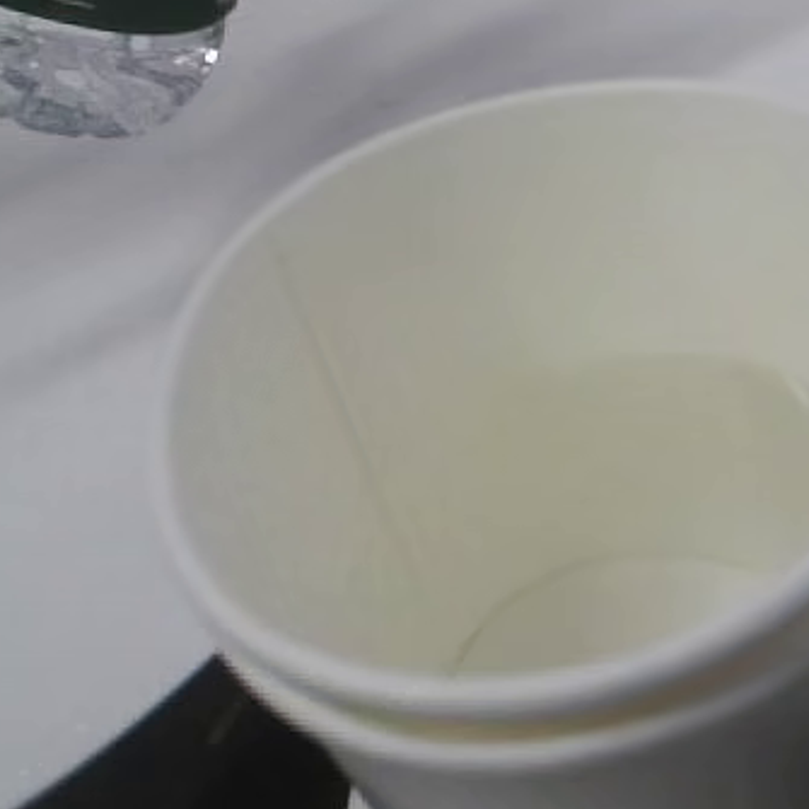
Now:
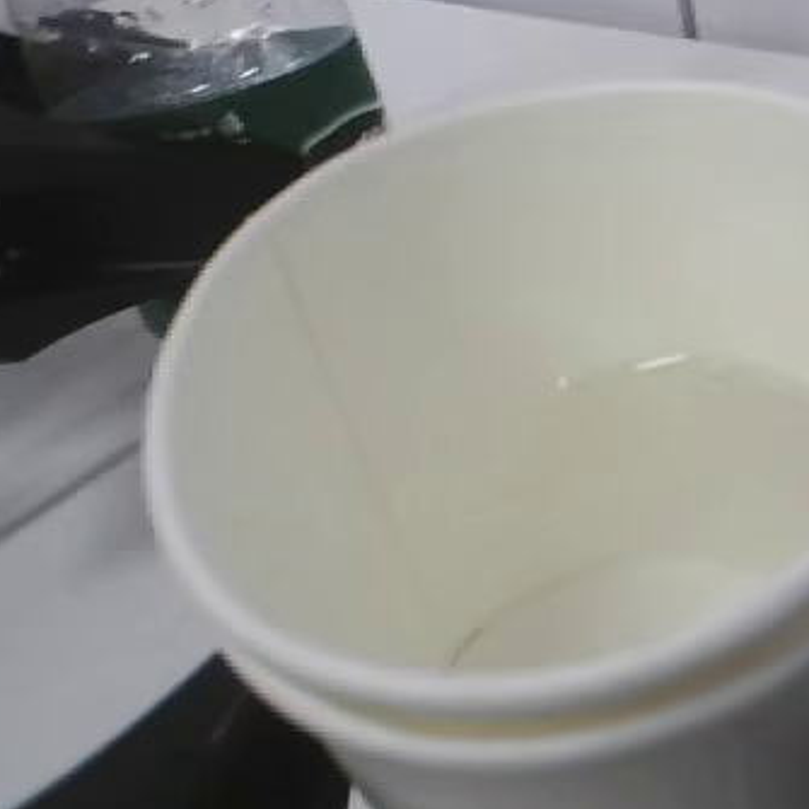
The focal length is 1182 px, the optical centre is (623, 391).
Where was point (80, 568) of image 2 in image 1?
hidden
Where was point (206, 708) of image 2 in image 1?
on the gripper
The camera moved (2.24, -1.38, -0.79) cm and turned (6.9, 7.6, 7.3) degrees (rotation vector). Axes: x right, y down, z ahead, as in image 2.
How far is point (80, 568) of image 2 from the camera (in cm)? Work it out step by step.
In image 1: hidden, so can't triangulate
Depth by eye ≈ 28.0 cm
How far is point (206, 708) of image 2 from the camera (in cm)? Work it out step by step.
In image 1: it moves with the camera, so can't triangulate
Depth by eye ≈ 9.0 cm
